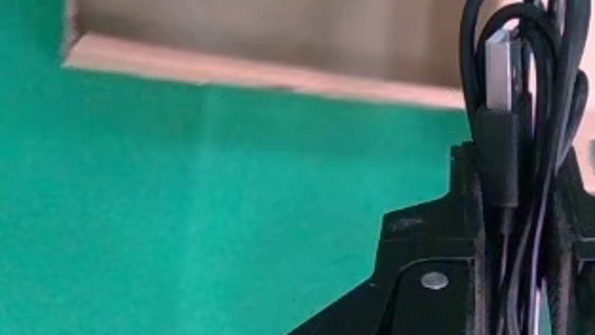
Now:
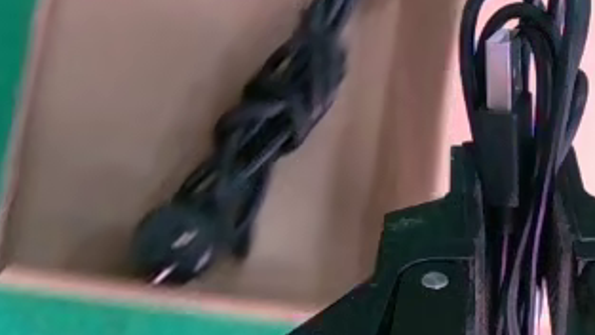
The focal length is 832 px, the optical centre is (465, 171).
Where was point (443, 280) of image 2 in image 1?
on the gripper
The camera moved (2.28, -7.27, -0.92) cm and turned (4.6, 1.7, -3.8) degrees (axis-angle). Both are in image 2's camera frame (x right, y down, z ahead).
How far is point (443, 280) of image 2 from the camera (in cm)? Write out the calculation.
Match in image 1: it moves with the camera, so can't triangulate
Depth by eye ≈ 11.1 cm
